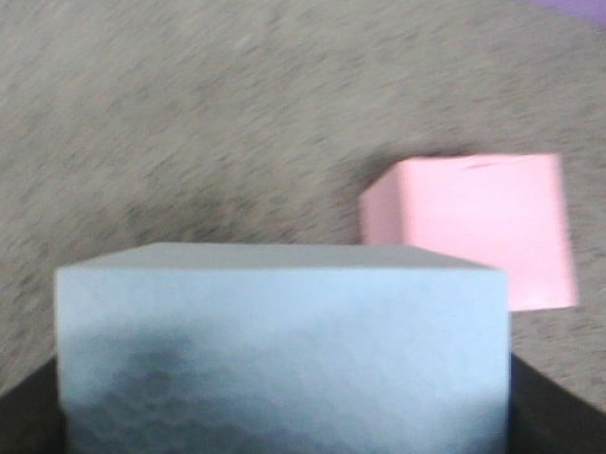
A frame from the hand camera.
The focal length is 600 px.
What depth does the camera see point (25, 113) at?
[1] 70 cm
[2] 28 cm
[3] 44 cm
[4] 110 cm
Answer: [2] 28 cm
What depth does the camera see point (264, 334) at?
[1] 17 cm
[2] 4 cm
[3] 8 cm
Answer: [3] 8 cm
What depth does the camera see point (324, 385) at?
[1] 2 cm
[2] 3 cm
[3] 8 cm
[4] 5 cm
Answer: [3] 8 cm
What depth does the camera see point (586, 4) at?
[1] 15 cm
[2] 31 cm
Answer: [2] 31 cm
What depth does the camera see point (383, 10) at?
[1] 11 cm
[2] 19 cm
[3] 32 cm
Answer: [3] 32 cm
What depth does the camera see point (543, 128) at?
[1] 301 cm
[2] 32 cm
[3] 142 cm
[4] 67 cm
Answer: [2] 32 cm
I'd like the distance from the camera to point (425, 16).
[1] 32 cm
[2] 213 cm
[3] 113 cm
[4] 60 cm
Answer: [1] 32 cm
